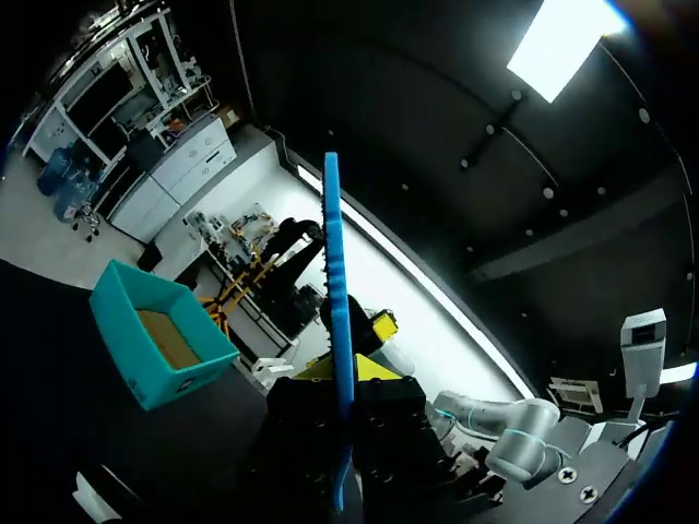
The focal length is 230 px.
**Is the distance from the camera to the spot at pixel (477, 444) greater than the distance to the spot at pixel (386, 399)?
A: Yes B: No**
A

**How far is the spot at pixel (217, 385) from me, looking through this camera?
A: 1 ft B: 2 ft**
B

**For this image, determine the depth of the spot at pixel (303, 251).
A: 4 ft B: 2 ft C: 8 ft**
C

**Please identify which of the spot at pixel (451, 383) and the spot at pixel (386, 320) is nearest the camera.
A: the spot at pixel (451, 383) B: the spot at pixel (386, 320)**
B

**Kindly provide the distance between the spot at pixel (384, 217) and the spot at pixel (477, 444).
A: 14 ft B: 7 ft C: 3 ft**
A

